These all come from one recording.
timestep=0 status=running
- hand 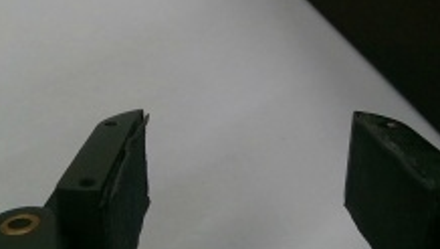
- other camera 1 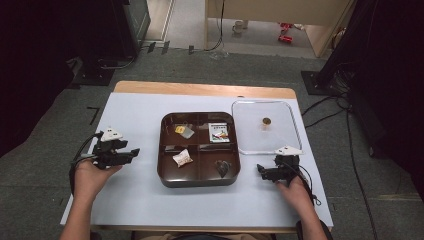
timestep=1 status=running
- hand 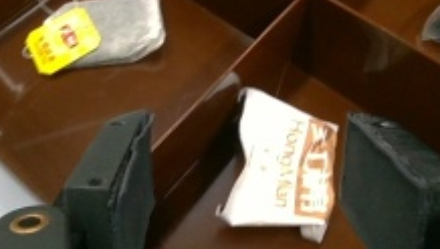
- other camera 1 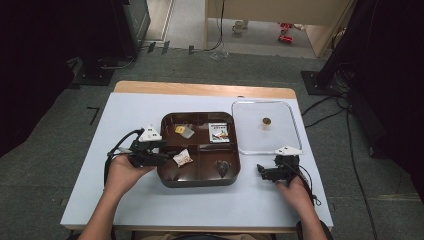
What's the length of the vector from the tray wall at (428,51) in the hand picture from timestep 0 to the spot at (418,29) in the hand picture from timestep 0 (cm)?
0.9 centimetres
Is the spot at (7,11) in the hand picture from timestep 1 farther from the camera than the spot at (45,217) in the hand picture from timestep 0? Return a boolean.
true
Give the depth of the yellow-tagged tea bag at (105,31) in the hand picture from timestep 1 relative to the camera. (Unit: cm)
20.7 centimetres
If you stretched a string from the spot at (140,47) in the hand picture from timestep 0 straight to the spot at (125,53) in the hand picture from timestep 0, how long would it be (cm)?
0.7 centimetres
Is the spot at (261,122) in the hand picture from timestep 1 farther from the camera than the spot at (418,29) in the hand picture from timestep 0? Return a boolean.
true
